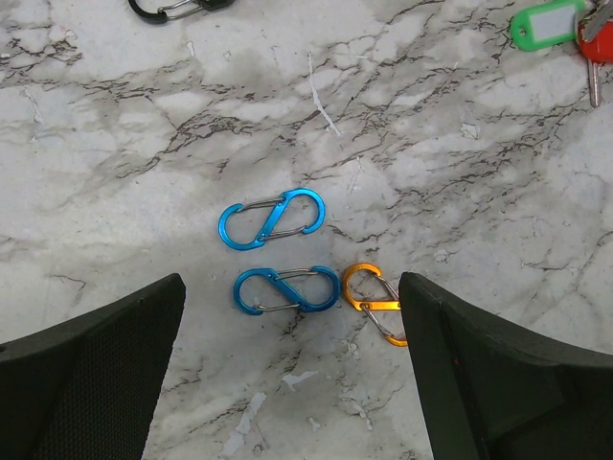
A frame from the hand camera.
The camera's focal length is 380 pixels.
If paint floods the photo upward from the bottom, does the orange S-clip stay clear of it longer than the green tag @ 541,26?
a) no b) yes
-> a)
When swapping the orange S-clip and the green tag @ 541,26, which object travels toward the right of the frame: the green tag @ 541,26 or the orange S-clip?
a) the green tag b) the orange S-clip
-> b)
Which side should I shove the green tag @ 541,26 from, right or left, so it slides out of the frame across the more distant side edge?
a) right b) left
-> a)
